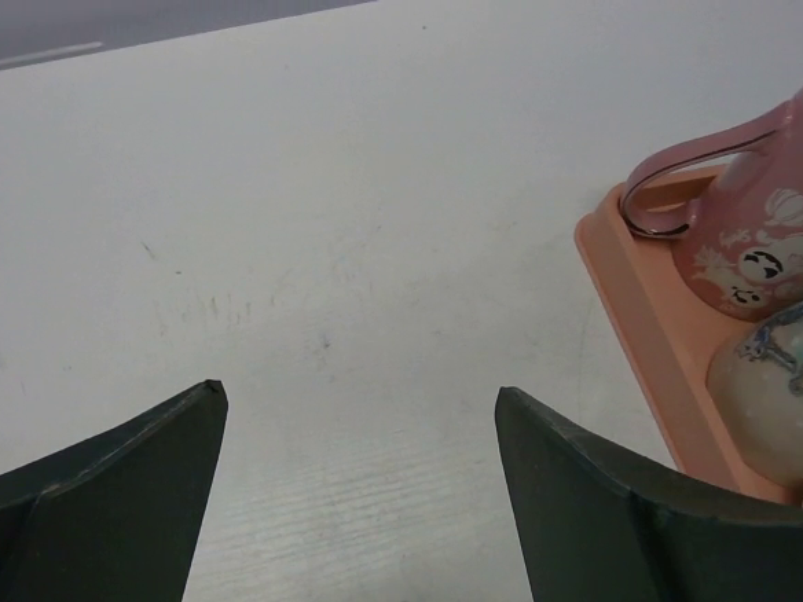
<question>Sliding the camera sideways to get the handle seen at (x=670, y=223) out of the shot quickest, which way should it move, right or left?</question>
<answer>Left</answer>
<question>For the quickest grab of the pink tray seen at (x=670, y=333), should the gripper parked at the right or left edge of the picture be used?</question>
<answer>Right</answer>
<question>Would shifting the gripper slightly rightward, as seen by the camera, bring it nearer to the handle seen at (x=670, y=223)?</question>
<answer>Yes</answer>
